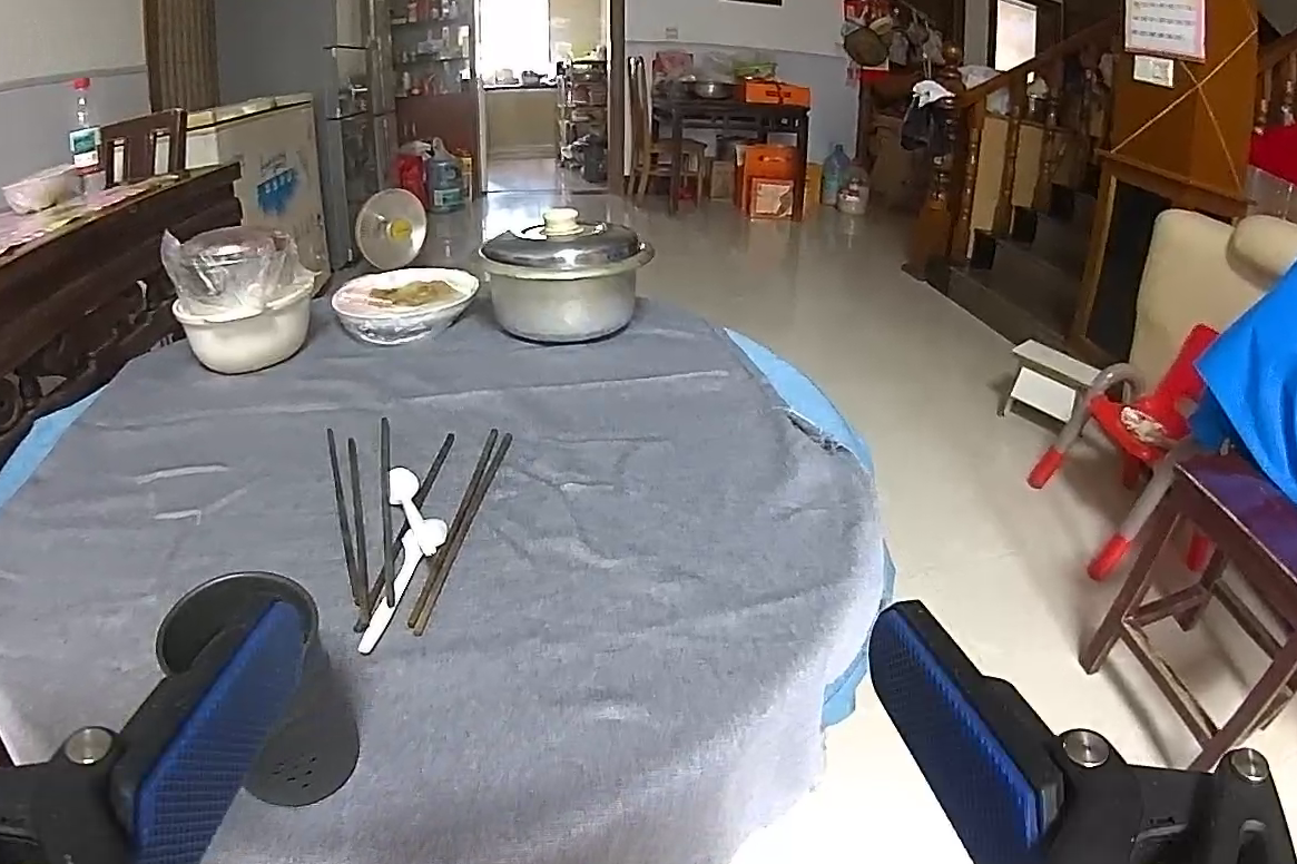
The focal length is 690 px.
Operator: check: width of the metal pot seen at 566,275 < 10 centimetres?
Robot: No
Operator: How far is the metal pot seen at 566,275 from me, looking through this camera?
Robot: About 74.8 centimetres
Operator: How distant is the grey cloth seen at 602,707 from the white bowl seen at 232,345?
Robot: About 60.0 centimetres
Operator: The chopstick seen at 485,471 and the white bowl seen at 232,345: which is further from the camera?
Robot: The white bowl
